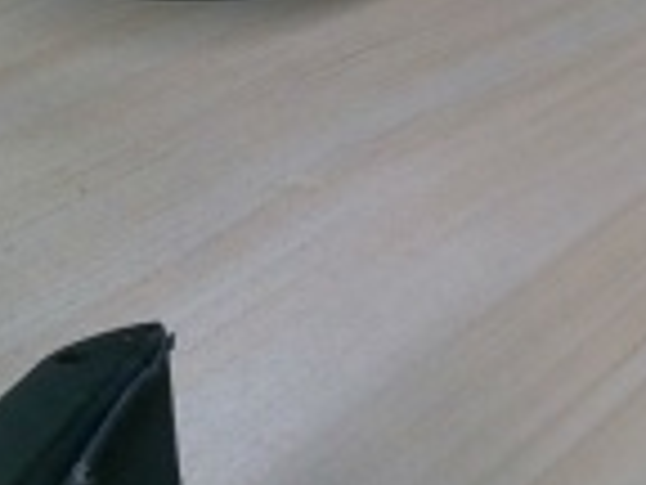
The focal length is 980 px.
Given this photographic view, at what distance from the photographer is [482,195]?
18.2cm

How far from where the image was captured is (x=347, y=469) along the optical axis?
147 mm

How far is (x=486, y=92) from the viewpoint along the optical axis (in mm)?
197

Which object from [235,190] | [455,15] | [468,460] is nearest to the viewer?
[468,460]

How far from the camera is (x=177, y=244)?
16.4cm

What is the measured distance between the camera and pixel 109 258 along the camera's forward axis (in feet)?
0.525

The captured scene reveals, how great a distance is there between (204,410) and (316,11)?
0.090 m

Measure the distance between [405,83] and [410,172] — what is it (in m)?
0.022

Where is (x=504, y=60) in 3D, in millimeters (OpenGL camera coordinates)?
(38, 38, -203)

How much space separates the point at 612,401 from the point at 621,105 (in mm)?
71

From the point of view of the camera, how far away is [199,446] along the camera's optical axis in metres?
0.145

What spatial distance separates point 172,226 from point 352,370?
38 millimetres

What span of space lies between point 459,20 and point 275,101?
0.158 ft

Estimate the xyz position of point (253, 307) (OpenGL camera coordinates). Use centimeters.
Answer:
(-1.1, -1.1, -16.0)

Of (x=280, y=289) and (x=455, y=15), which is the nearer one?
(x=280, y=289)

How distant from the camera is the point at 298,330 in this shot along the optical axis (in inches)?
6.25

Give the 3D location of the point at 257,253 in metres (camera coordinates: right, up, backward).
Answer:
(-0.010, -0.002, -0.166)

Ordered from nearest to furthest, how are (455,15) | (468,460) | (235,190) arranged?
(468,460)
(235,190)
(455,15)

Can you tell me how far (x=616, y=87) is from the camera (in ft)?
0.675

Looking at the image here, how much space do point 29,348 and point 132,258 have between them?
0.022m

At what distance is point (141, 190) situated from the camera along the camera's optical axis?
0.168 meters

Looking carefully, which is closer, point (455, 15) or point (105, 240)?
point (105, 240)
